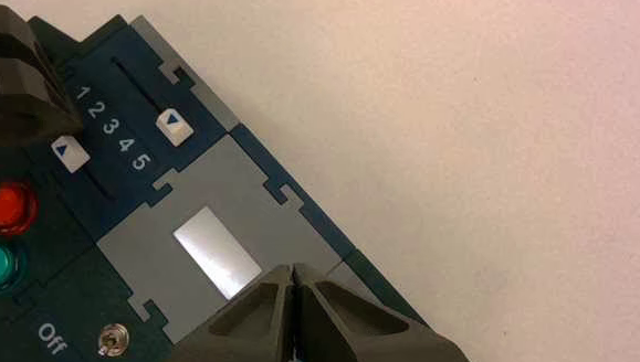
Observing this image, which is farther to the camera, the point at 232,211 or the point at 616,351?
the point at 616,351

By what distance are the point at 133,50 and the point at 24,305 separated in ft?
0.53

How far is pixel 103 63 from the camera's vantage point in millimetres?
277

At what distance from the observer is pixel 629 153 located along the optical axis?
1.226 ft

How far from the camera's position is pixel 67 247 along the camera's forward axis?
0.25 metres

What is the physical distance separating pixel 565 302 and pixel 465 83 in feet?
0.57

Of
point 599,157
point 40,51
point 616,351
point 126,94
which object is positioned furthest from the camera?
point 599,157

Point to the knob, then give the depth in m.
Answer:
(71,151), 0.259 m

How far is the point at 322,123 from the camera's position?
367 mm

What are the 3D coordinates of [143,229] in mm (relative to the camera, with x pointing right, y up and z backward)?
(-99, -27, -253)

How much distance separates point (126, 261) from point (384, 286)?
0.14m

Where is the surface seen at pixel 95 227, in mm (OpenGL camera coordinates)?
(-127, -26, -251)

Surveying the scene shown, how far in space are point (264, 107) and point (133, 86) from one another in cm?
11.6

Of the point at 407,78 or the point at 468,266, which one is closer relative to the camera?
the point at 468,266

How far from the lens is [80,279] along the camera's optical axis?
24.4cm

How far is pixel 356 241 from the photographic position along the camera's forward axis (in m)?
0.34

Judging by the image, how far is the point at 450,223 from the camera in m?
0.35

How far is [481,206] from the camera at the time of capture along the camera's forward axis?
356 millimetres
